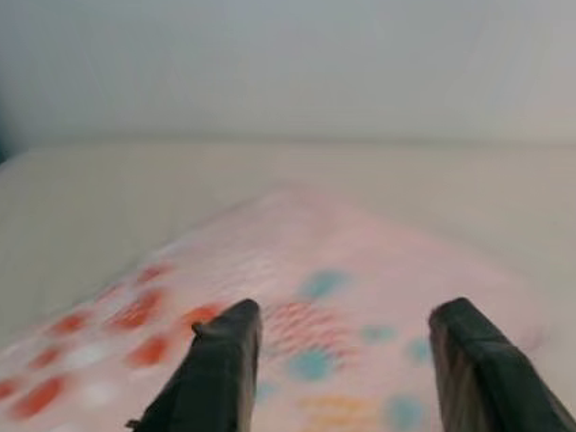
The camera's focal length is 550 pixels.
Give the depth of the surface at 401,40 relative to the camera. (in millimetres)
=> approximately 883 millimetres
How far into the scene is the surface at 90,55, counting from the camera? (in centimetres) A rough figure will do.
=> approximately 91 centimetres
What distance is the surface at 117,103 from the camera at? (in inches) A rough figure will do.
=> approximately 37 inches
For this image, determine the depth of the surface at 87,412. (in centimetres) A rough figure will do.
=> approximately 33 centimetres
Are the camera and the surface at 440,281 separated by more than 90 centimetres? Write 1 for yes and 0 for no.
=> 0
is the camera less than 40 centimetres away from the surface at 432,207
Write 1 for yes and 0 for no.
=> 0
